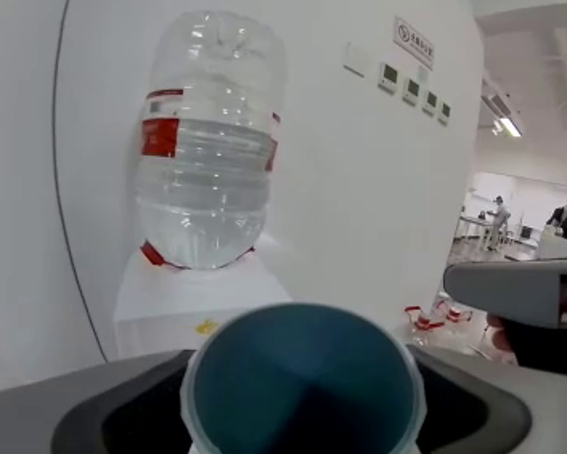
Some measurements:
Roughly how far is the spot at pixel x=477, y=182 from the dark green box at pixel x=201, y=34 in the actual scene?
No dark green box in this image.
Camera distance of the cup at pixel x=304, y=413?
Roughly 10.4 centimeters.
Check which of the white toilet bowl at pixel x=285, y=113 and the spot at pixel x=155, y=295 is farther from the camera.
Not in view.
